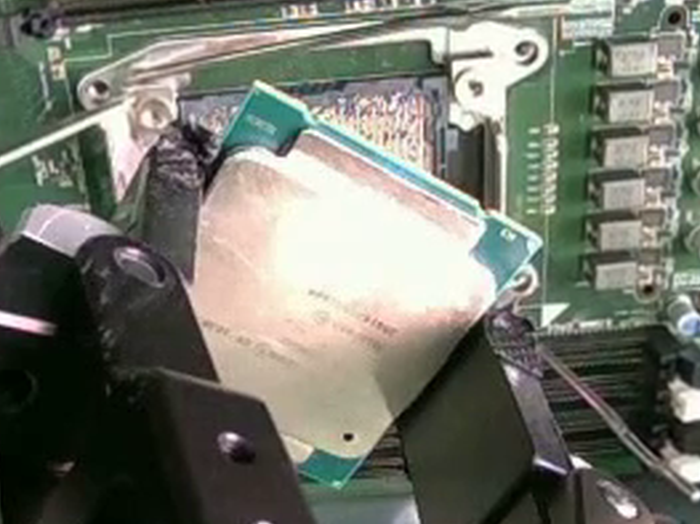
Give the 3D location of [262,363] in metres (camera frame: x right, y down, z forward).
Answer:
(-0.013, 0.015, 0.150)

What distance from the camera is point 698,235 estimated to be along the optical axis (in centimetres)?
25.8

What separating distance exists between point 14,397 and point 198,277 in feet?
0.124

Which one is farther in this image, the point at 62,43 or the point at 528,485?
the point at 62,43

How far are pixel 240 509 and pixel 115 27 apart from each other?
0.546 feet

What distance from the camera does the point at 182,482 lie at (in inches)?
3.20

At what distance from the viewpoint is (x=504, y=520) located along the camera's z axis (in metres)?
0.127

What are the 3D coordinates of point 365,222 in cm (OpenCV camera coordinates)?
(0.2, -0.5, 14.0)

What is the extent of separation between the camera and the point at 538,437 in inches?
5.04

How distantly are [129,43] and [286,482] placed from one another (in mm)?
161

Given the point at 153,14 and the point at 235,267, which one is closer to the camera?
the point at 235,267

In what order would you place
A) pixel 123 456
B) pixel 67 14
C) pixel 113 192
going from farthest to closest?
pixel 113 192 → pixel 67 14 → pixel 123 456

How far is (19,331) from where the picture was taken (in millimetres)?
109

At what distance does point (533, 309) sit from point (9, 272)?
0.570 feet

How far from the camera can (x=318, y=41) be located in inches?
9.08

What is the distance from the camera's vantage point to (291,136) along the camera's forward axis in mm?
139

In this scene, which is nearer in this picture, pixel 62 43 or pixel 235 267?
pixel 235 267

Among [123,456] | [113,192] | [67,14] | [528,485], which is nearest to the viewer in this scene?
[123,456]

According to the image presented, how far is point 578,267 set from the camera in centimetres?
26.2

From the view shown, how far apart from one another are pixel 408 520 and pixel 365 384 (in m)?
0.141

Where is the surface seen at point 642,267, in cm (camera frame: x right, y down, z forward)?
(7.0, 0.2, 26.3)

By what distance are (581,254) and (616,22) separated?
0.055m

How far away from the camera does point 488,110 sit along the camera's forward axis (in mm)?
239
